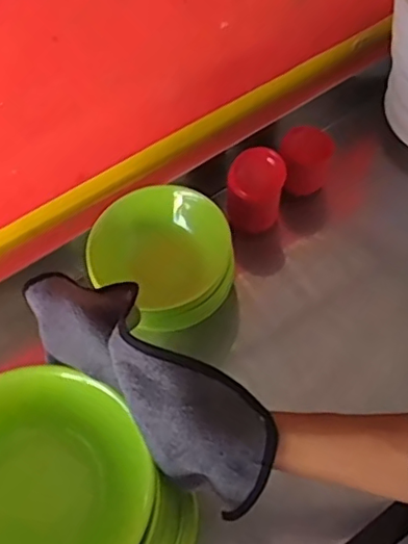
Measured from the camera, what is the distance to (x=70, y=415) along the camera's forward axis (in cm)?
49.9

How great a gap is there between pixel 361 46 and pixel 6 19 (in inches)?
21.95

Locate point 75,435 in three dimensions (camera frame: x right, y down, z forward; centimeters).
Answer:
(-10.0, 12.7, 49.7)

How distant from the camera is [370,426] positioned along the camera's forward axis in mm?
469

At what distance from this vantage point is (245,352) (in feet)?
2.58

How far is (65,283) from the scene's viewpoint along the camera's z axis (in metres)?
0.54

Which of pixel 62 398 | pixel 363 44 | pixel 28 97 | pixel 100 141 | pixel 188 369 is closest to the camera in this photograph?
pixel 188 369

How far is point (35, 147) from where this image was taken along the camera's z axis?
2.389 feet

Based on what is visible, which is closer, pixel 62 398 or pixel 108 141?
pixel 62 398

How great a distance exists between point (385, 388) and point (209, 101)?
1.487ft

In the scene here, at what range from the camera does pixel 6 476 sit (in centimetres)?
46.5

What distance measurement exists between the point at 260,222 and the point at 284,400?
242 millimetres

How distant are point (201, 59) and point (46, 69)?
0.21 meters

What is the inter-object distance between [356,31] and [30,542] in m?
0.81

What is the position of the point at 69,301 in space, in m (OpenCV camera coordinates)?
(-0.107, 0.022, 0.498)

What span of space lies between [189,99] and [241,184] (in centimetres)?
14.2

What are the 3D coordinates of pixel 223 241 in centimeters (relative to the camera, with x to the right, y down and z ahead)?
(2.5, -4.0, 78.8)

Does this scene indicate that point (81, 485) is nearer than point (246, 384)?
Yes

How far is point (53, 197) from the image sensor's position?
0.81 meters

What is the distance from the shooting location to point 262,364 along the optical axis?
781mm

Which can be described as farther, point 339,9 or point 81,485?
point 339,9

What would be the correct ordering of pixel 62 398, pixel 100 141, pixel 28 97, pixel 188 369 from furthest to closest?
pixel 100 141
pixel 28 97
pixel 62 398
pixel 188 369

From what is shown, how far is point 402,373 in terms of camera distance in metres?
0.81
